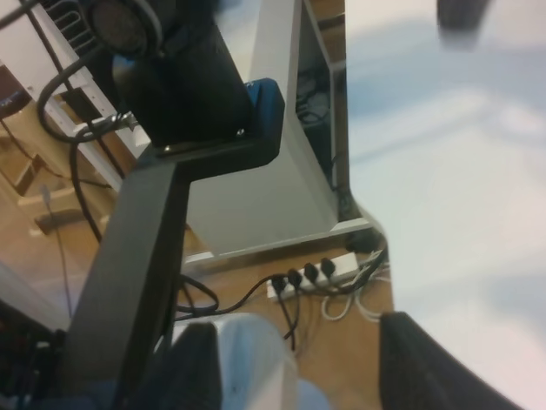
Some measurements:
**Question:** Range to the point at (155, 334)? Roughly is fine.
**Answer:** 16 inches

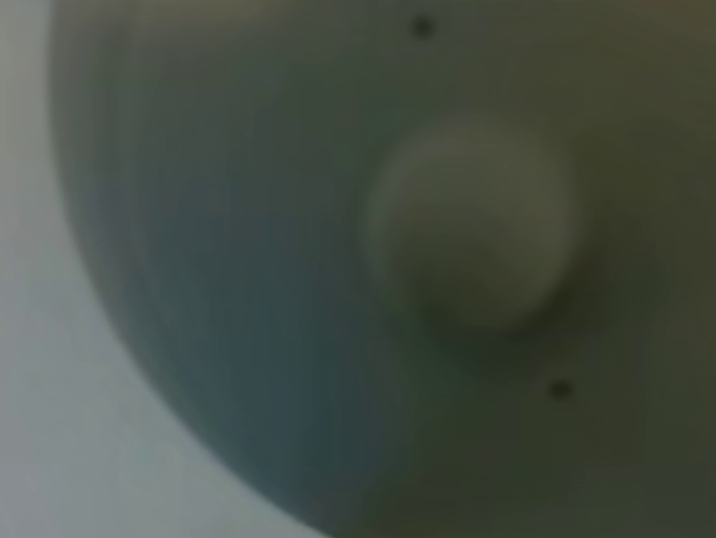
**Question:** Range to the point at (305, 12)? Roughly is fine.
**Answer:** 3 inches

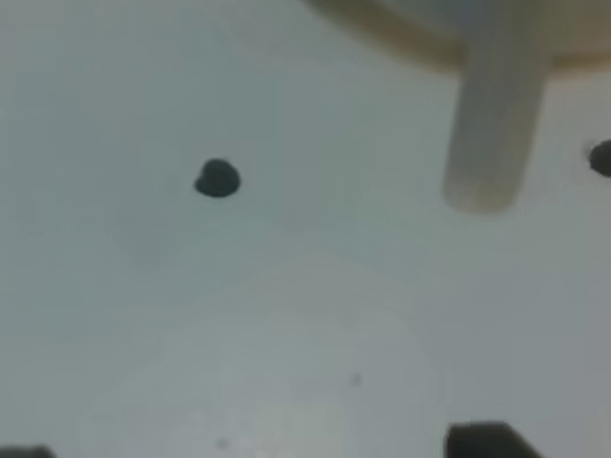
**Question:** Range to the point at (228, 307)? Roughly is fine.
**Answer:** 9 inches

